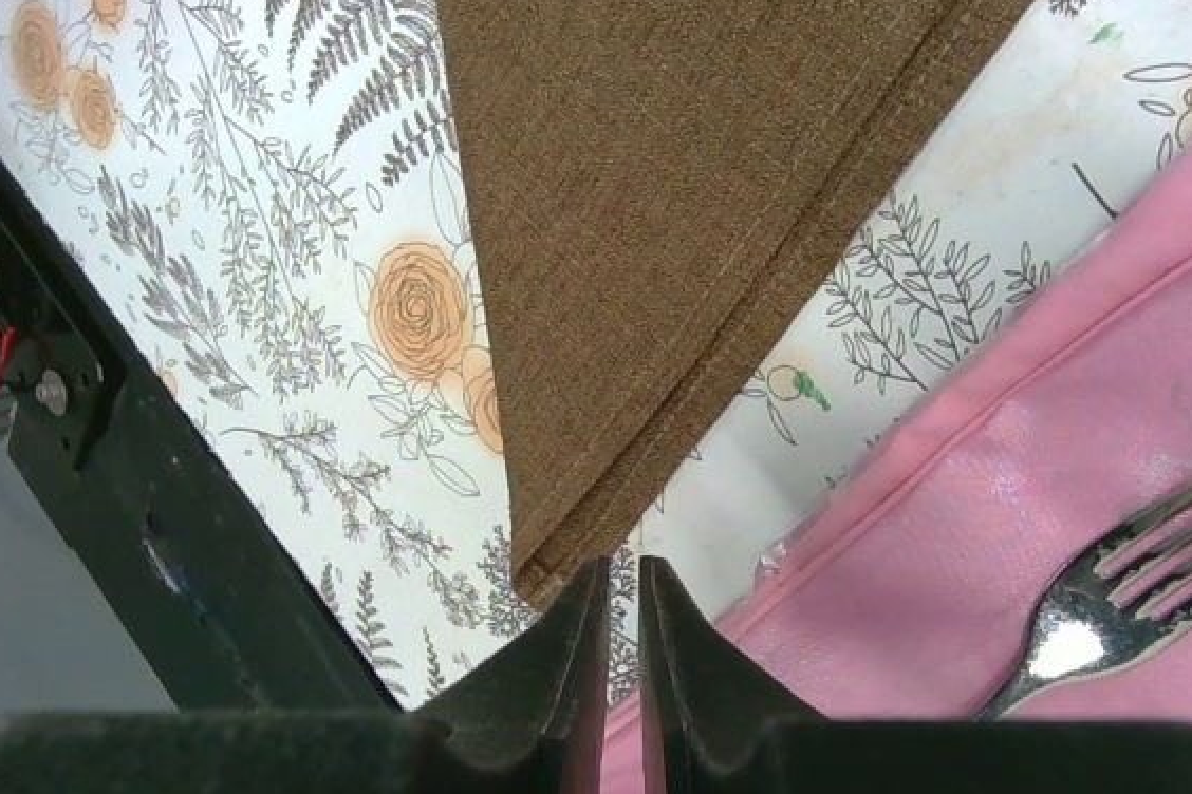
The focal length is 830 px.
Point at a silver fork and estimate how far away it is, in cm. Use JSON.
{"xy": [1091, 628], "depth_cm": 15.9}
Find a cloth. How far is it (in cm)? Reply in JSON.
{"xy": [683, 127], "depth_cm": 18.4}
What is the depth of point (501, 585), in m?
0.246
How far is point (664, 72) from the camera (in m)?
0.183
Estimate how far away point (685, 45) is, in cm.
17.9
